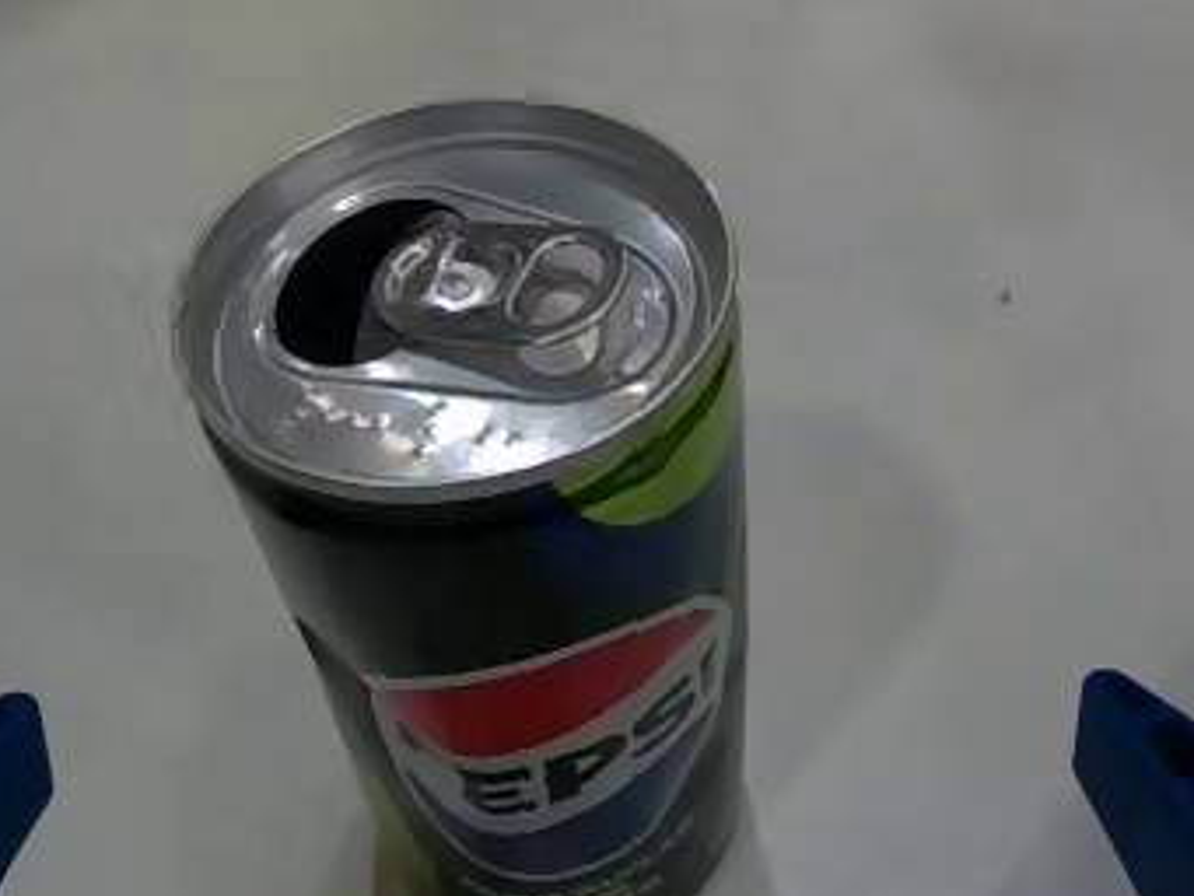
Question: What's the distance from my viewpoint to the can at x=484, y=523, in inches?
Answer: ~4.5 in

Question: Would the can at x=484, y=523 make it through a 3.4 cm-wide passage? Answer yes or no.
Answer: no

